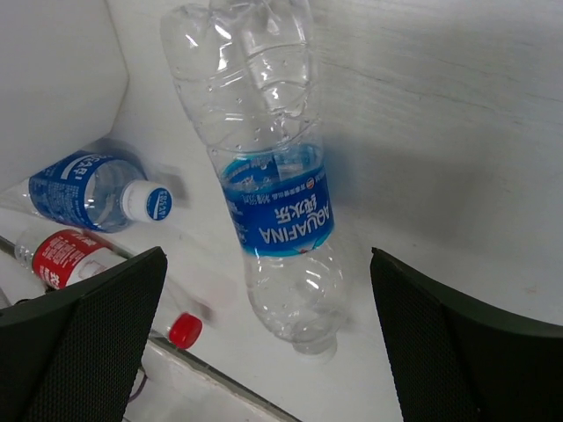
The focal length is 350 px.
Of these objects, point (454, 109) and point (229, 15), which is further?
point (229, 15)

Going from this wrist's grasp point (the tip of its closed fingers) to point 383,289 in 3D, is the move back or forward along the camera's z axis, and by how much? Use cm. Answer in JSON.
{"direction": "back", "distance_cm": 1.9}

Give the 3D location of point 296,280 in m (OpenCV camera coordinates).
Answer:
(0.008, 0.036, 0.192)

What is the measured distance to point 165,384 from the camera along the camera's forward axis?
539 mm

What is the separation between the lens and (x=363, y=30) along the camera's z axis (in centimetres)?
15.7

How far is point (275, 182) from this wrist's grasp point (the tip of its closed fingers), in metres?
0.037

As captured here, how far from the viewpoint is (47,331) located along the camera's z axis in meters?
0.074

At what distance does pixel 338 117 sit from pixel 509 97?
0.078m

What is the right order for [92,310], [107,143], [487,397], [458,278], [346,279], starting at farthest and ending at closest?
[107,143]
[346,279]
[458,278]
[92,310]
[487,397]

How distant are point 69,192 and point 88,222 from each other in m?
0.026

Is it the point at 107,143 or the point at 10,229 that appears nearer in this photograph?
the point at 107,143

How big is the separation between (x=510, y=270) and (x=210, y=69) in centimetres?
20.6

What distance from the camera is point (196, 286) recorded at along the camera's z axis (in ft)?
1.141

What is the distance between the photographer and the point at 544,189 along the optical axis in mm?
157

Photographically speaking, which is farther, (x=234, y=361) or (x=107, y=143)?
(x=234, y=361)

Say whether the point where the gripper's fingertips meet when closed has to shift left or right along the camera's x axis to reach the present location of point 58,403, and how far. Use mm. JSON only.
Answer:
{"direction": "left", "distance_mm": 45}

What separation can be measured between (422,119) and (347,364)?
22.3 centimetres

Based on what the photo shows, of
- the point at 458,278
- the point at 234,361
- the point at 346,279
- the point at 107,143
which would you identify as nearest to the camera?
the point at 458,278

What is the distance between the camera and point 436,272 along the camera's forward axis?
20.8 centimetres

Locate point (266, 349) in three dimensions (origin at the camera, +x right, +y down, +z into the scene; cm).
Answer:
(-1.6, 13.6, 35.1)

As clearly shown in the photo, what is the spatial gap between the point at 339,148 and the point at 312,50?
53 mm

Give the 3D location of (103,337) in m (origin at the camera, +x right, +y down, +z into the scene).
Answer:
(-0.051, 0.034, 0.097)

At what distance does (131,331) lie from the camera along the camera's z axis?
0.380ft

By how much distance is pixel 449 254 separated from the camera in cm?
19.8

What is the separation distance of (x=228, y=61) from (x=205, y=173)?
0.086 metres

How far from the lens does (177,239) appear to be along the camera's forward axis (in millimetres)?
319

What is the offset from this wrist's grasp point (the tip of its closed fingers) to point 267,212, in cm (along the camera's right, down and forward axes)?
(0.0, -1.8, 1.7)
